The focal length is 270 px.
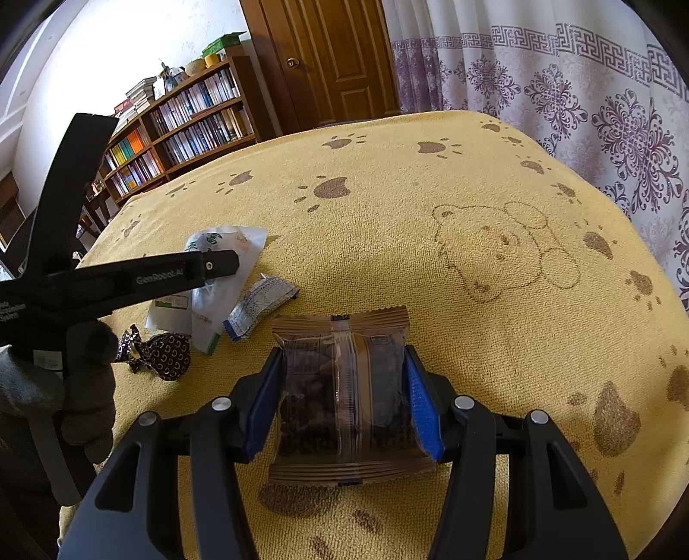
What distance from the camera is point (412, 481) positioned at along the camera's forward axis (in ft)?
0.282

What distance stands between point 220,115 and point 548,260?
1.760m

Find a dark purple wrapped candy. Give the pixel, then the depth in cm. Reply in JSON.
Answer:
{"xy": [159, 354], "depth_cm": 12.9}

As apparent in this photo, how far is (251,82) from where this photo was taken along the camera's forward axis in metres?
1.192

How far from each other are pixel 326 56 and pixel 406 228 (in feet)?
5.228

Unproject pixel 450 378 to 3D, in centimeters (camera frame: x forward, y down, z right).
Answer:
(11.3, 4.6, 5.0)

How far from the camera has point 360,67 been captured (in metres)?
1.185

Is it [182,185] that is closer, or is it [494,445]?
[494,445]

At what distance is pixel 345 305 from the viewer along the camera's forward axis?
0.513 feet

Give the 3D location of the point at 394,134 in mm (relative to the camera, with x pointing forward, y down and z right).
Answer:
(333, -207, 72)

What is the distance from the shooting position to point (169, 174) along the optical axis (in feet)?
5.034

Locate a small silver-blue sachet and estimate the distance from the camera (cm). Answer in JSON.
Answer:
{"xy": [258, 305], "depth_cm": 15.1}

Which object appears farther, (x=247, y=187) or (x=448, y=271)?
(x=247, y=187)

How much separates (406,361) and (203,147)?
188.7 cm

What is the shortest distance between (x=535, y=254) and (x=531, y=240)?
1.5 cm

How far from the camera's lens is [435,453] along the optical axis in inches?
2.47

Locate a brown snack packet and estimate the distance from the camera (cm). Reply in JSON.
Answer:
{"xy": [345, 387], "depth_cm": 9.9}

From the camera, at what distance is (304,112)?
1423 mm

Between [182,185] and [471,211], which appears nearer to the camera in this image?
[471,211]

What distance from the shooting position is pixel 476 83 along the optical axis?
552mm
